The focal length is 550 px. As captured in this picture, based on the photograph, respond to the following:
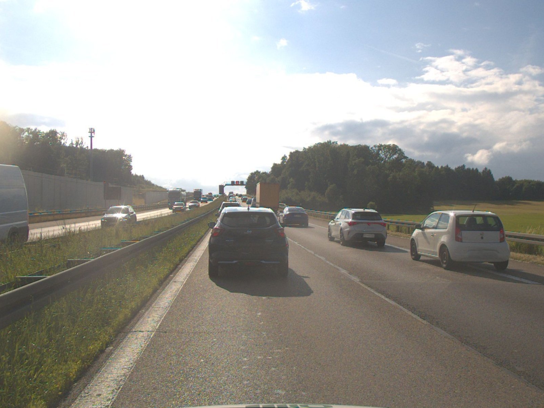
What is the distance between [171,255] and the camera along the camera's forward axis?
13811 millimetres

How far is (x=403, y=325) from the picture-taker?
7253mm

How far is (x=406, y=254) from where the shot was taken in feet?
59.8

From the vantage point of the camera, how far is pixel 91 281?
25.1ft

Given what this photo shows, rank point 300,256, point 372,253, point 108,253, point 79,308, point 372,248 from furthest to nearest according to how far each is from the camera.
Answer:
point 372,248 → point 372,253 → point 300,256 → point 108,253 → point 79,308

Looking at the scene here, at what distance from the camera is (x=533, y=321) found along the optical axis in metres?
7.58

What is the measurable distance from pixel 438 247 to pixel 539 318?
7.00 metres

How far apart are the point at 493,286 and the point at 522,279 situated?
160 cm

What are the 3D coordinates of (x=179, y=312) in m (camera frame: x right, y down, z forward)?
(-1.32, 1.48, 7.84)

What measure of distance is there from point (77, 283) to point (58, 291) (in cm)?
91

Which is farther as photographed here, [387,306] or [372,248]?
[372,248]

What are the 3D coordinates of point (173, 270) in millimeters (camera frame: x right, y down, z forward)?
(-2297, 1491, 12820)

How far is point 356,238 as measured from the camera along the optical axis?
21.2 meters

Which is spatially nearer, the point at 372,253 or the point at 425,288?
the point at 425,288

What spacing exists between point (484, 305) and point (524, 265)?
24.4 feet

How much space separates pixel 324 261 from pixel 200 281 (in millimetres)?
5350

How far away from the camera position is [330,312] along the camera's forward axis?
317 inches

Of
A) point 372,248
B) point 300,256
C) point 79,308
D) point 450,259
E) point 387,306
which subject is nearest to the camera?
point 79,308

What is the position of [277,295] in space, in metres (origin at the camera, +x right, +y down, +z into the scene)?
(0.10, 1.51, 9.49)

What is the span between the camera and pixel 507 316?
8007 mm

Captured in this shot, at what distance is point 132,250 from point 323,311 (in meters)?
4.39

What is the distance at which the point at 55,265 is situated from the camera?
305 inches

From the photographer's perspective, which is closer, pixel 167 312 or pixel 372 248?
pixel 167 312
